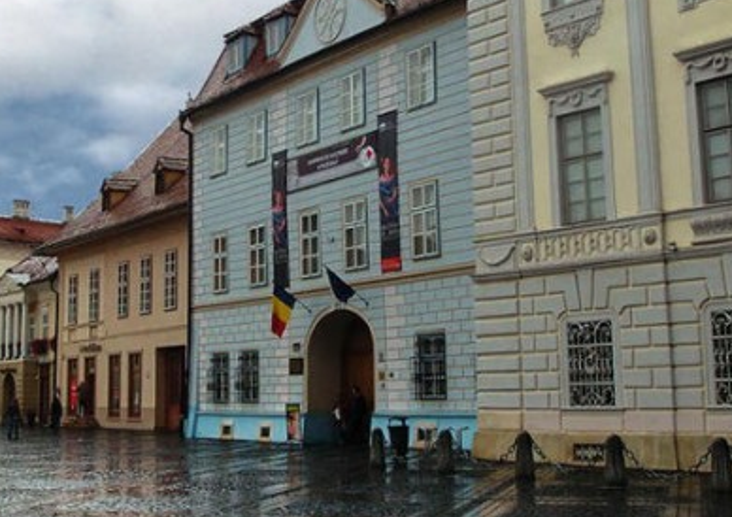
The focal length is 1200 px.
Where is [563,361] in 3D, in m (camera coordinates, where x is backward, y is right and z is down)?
(-22.65, 3.58, 1.86)

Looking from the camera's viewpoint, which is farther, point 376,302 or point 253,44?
point 253,44

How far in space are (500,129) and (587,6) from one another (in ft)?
9.69

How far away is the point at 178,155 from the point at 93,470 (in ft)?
70.3

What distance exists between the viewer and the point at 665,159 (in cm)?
2127

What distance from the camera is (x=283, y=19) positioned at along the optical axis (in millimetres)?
35438

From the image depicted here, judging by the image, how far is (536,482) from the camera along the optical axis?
788 inches

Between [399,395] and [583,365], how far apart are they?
7.65 meters

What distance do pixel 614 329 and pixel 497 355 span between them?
2777mm

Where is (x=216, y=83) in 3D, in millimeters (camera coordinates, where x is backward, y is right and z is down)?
(-38745, -4885, -5684)

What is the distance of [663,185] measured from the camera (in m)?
21.3

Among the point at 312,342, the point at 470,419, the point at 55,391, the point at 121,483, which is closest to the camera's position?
the point at 121,483

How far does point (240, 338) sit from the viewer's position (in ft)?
117

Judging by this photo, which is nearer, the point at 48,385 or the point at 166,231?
the point at 166,231

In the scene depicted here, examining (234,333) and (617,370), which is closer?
(617,370)

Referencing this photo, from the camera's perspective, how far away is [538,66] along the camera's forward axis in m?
23.5

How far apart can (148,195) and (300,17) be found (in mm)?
12407

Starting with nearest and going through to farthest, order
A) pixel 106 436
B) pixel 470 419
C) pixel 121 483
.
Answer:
pixel 121 483, pixel 470 419, pixel 106 436

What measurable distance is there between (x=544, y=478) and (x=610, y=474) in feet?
6.00

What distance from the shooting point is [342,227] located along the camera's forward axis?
31705 millimetres

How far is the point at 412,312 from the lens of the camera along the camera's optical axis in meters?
28.9

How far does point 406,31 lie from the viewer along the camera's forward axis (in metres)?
29.6

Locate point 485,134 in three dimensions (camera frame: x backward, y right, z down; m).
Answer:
(-24.42, 2.39, -2.50)
